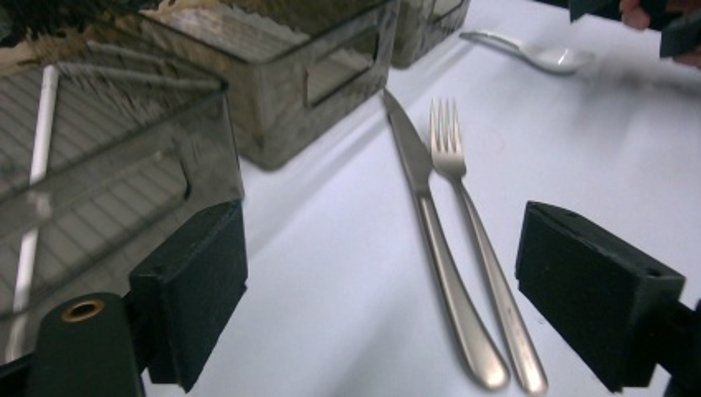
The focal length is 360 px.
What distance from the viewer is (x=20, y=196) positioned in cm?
11.5

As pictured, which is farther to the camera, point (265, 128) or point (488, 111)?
point (488, 111)

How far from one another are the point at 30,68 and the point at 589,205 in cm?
44.2

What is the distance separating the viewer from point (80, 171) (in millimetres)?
126

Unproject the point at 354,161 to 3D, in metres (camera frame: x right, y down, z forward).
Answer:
(0.003, -0.026, 0.252)

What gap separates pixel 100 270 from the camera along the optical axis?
15.3 cm

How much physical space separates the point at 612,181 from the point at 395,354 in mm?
209

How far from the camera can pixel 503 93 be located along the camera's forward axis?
1.072 ft

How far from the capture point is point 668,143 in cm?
29.1

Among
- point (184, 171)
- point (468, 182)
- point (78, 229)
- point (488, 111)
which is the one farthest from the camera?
point (488, 111)

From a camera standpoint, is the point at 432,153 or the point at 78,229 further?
the point at 432,153

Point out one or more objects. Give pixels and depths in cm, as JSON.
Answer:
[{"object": "knife", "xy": [430, 230], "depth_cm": 20.8}]

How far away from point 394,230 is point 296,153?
0.288ft

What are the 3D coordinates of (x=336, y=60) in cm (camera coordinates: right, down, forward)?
(-1.4, -13.1, 33.8)

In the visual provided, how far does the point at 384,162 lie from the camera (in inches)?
9.95

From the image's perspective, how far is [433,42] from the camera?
0.366 metres

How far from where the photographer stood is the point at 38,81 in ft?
0.925

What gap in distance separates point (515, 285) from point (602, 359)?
130 mm
